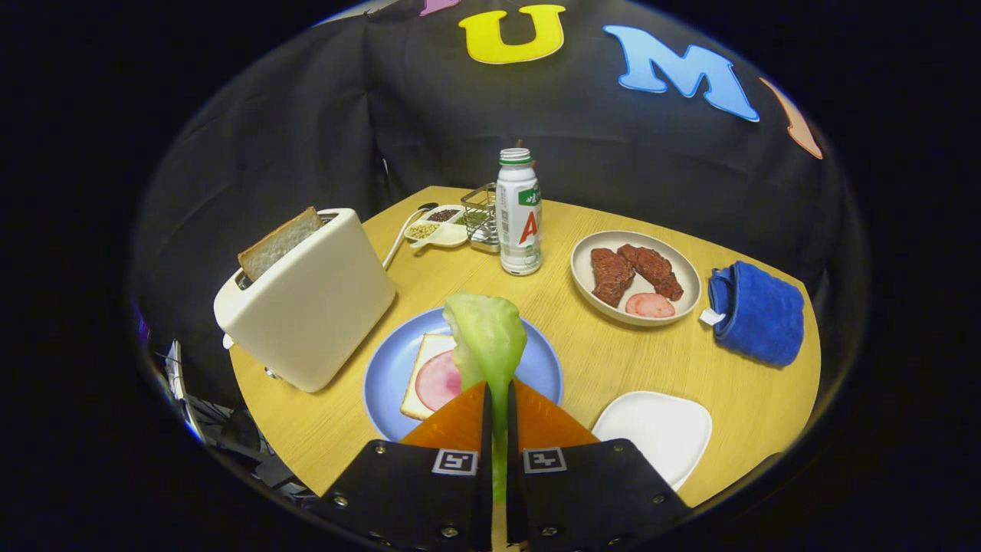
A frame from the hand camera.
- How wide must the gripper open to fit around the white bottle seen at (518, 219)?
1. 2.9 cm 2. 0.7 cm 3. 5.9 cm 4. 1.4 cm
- 3. 5.9 cm
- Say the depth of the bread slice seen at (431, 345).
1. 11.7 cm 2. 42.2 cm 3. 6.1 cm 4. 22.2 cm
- 4. 22.2 cm
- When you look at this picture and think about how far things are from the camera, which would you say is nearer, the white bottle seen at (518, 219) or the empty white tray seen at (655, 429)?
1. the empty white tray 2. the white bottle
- 1. the empty white tray
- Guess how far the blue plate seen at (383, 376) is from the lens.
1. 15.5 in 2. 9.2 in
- 2. 9.2 in
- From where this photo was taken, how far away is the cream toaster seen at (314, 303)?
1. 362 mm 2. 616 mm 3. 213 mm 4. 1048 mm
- 3. 213 mm
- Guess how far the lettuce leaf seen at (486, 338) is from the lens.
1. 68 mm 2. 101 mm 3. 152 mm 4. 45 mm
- 3. 152 mm
